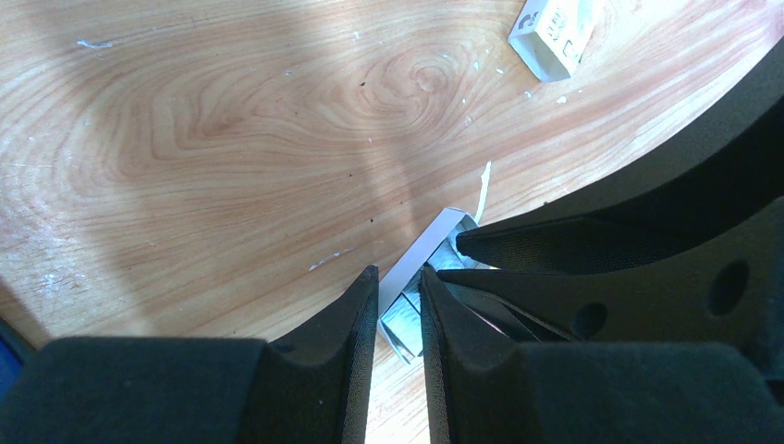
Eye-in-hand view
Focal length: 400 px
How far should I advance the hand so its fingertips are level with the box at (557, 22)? 91 mm
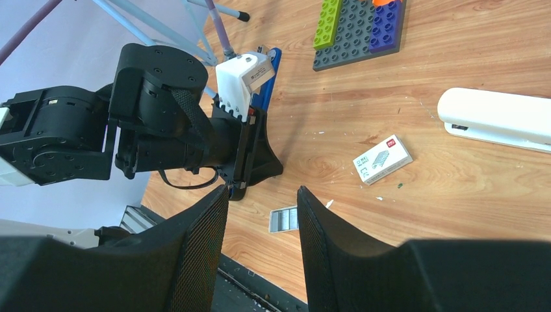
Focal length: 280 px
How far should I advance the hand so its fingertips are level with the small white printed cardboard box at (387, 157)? 106 mm
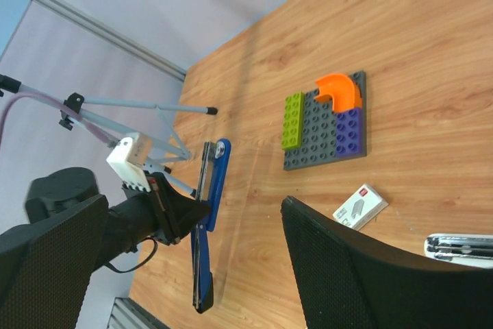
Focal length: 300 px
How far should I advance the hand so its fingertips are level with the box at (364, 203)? 101 mm
